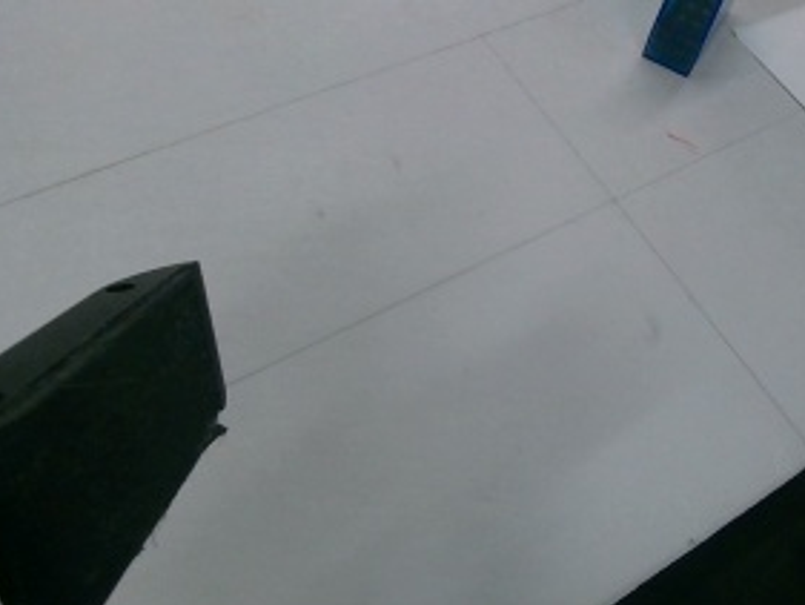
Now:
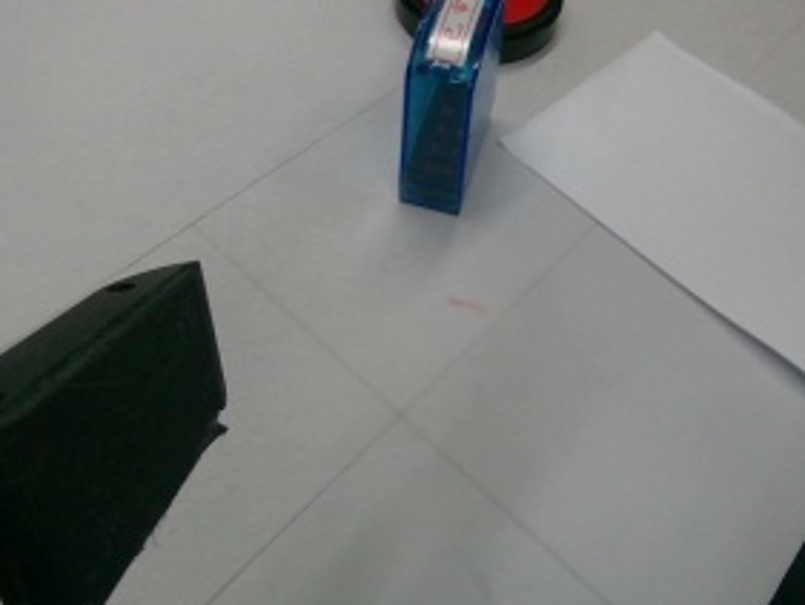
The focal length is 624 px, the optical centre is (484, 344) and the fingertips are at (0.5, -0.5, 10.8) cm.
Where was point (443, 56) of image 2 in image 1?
out of view
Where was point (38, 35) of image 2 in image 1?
out of view
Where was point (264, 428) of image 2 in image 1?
[511, 182]
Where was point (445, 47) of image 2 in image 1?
out of view
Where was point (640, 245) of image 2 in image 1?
out of view
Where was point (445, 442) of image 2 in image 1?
[644, 227]
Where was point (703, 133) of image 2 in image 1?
out of view
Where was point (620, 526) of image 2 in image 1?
[769, 321]
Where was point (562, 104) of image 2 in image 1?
[795, 14]
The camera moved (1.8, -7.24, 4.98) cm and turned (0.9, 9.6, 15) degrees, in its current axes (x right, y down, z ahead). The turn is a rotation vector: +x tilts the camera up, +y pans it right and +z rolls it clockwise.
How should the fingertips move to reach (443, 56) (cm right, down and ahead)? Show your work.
Match in image 1: out of view, so can't triangulate
Depth ~ 16.5 cm
Right of the camera = (x - centre x) * depth / focal length = (443 - 484) * 16.5 / 624 = -1.1 cm
Down from the camera = (y - centre y) * depth / focal length = (56 - 344) * 16.5 / 624 = -7.6 cm
From the fingertips = (right, down, depth) - fingertips = (-1.1, -7.6, 16.5) - (0.5, -0.5, 10.8) = (-1.6, -7.1, 5.7) cm
Between the fingers? no
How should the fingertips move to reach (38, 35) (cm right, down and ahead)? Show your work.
Match in image 1: out of view, so can't triangulate
Depth ~ 22.4 cm
Right of the camera ~ -16.2 cm
Down from the camera ~ -11.2 cm
From the fingertips = (right, down, depth) - fingertips = (-16.2, -11.2, 22.4) - (0.5, -0.5, 10.8) = (-16.7, -10.7, 11.6) cm
Between the fingers? no
